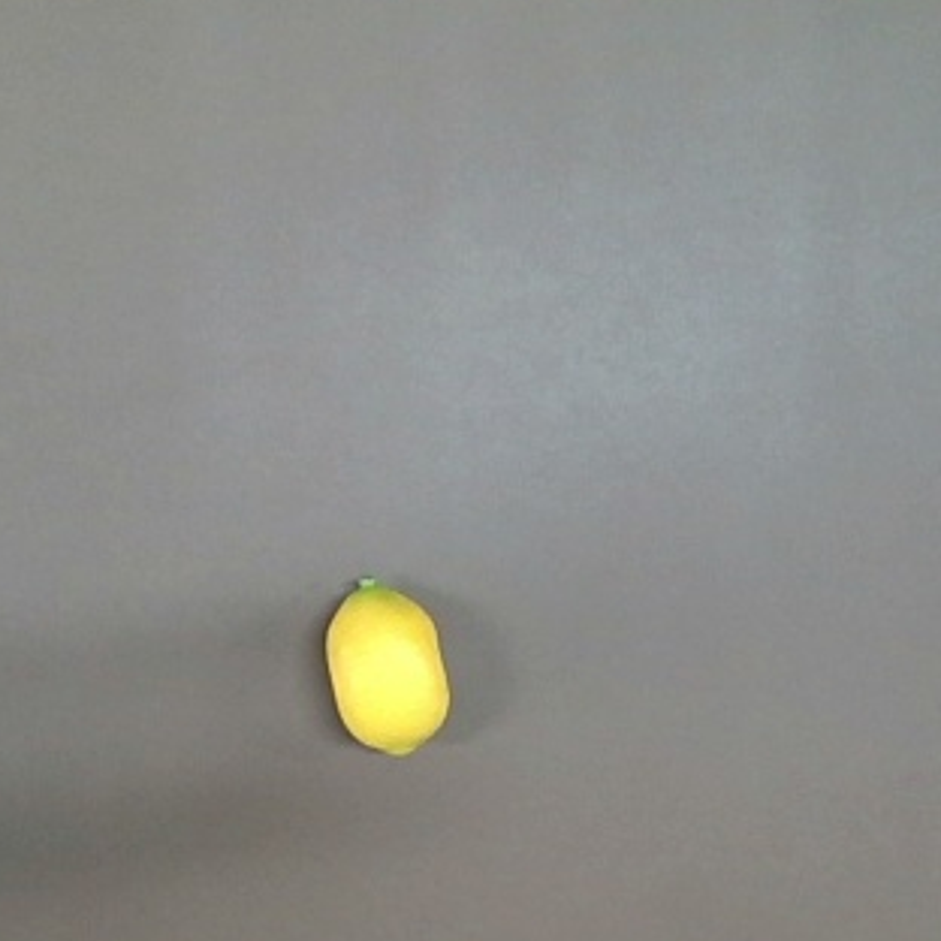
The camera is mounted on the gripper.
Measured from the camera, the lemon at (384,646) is 58.6 centimeters away.
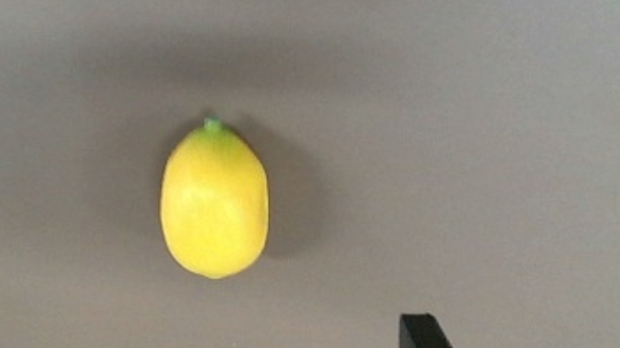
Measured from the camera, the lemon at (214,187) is 37.8 centimeters away.
